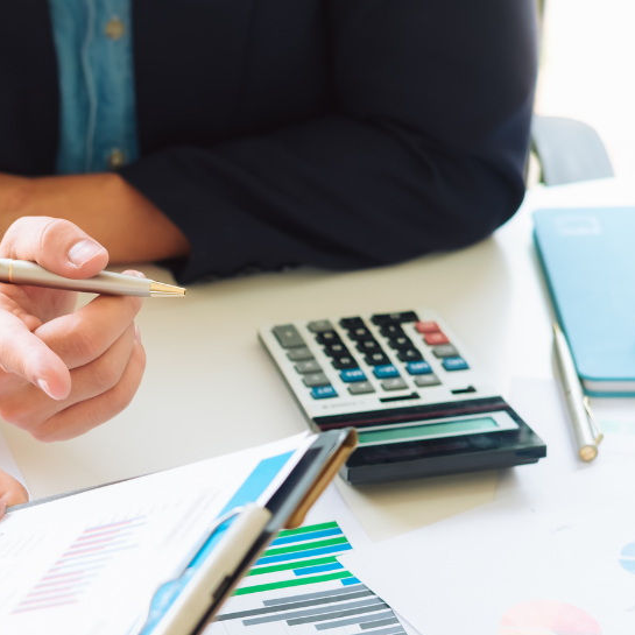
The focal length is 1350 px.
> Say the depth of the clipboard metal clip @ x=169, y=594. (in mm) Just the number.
497
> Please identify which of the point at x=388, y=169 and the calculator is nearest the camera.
calculator
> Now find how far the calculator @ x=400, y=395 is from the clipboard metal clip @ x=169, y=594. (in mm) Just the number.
319
